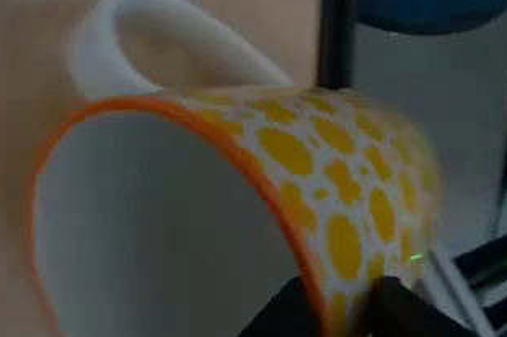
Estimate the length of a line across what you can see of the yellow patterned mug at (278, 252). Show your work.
Real span ≈ 9.6 cm
Opposite edges: (32, 220), (416, 271)
Span in pixels = √((416 - 32)² + (271 - 220)²) = 387 px
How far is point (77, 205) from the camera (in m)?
0.135
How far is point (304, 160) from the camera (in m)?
0.099
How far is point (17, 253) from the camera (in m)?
0.154
